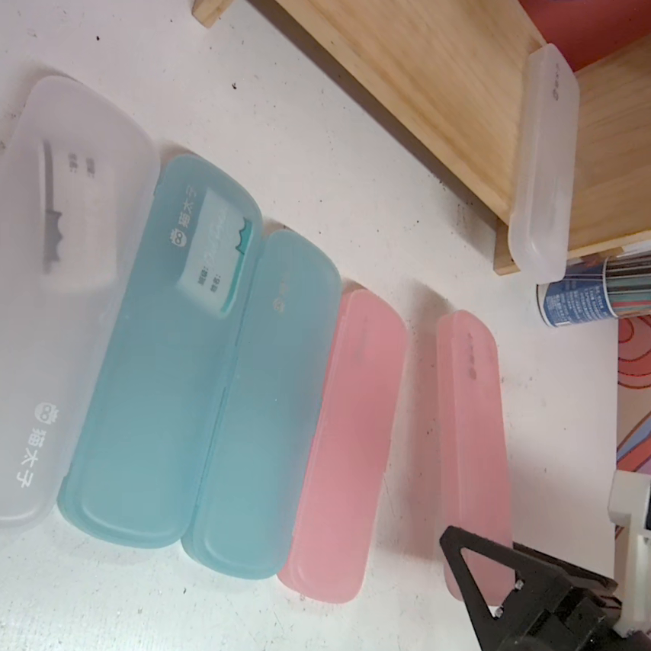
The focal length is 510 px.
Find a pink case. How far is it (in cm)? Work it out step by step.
Pixel: (322, 572)
Opposite edges: (316, 598), (384, 302)
Apparent size = √((384 - 316)² + (598 - 302)²) = 304 px
Real size ≈ 21.9 cm
Depth = focal length × real size / apparent size = 510 × 21.9 / 304 = 36.7 cm
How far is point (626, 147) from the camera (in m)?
0.47
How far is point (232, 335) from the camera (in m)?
0.33
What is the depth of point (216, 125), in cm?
34.3
